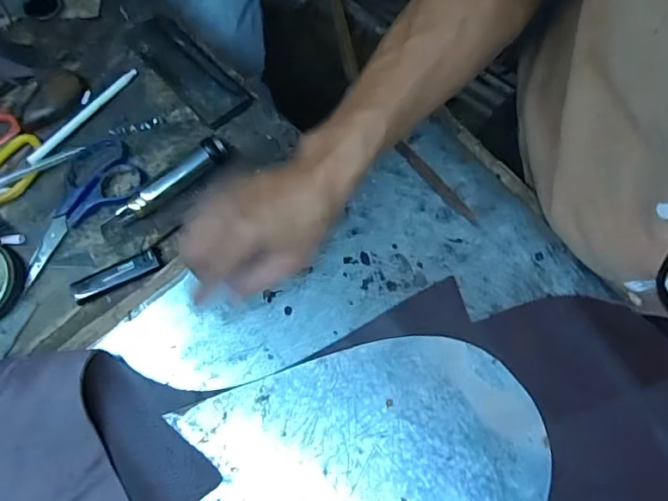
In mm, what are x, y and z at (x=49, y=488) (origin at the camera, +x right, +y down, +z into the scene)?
(-216, 181, 369)

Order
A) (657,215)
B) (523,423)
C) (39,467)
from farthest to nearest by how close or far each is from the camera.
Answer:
(523,423), (39,467), (657,215)

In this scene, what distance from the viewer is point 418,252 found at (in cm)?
44.8

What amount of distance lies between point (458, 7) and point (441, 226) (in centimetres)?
18.2

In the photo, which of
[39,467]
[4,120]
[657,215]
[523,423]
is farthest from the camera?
[4,120]

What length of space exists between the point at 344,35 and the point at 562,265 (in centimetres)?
135.6

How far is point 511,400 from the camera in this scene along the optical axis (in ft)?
1.361

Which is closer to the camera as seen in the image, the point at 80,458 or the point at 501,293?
the point at 80,458

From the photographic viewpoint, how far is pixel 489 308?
0.438 meters

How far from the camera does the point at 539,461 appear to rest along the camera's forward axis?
1.310 feet

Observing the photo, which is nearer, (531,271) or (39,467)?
(39,467)

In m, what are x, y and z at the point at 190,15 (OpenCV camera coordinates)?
(-0.302, -0.494, 1.033)

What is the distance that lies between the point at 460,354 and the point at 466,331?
0.83 inches

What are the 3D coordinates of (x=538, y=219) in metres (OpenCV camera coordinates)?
(0.190, -0.029, 0.459)

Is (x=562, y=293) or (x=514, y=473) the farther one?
(x=562, y=293)

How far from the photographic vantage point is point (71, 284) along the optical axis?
0.446 metres

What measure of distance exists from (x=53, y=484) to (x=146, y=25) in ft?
1.506

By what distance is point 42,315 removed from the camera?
1.456ft

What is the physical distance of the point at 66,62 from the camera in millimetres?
532

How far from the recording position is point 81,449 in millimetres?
375

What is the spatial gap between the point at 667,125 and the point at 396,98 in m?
0.168

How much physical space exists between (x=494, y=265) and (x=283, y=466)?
25.1 centimetres

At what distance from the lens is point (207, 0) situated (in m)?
1.032
